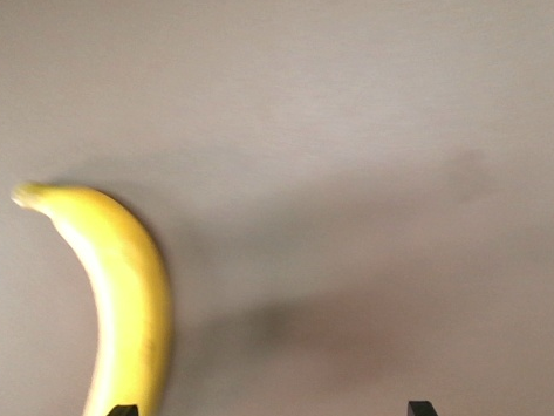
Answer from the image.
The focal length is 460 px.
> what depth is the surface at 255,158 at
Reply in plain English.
The surface at 255,158 is at a depth of 28.3 centimetres.
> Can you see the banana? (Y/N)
Y.
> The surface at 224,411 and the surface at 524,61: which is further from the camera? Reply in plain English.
From the camera's viewpoint, the farther of the surface at 224,411 and the surface at 524,61 is the surface at 224,411.
